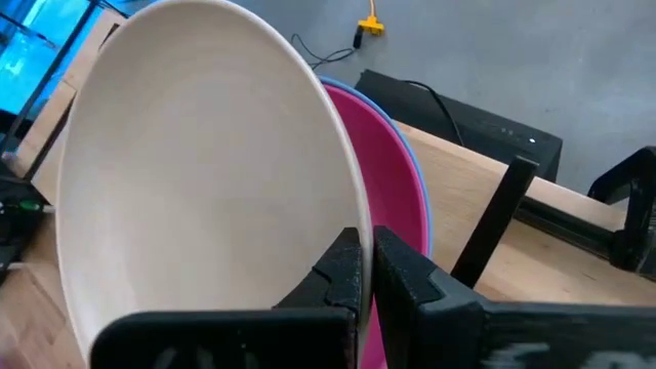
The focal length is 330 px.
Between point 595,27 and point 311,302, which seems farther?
point 595,27

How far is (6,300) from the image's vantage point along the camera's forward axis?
54.1 cm

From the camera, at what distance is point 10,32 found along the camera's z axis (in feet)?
7.964

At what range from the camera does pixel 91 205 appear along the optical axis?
187 mm

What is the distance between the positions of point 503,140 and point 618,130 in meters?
0.637

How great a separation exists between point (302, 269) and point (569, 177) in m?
1.165

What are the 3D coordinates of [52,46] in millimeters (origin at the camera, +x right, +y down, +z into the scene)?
(-2071, -1016, 2419)

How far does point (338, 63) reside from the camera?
1461mm

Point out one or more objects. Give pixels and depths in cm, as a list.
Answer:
- matte cream plate [196,165]: 17.2 cm

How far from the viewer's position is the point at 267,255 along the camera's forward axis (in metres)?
0.154

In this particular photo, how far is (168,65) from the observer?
0.163 metres

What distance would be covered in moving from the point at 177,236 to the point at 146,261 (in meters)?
0.024

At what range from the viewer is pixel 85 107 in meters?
0.174

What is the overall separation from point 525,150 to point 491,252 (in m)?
0.601

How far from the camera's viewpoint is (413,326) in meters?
0.062

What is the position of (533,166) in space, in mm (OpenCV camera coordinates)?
(89, -8, 148)

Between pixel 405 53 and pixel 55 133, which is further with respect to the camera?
pixel 405 53

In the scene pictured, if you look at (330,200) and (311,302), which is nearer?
(311,302)
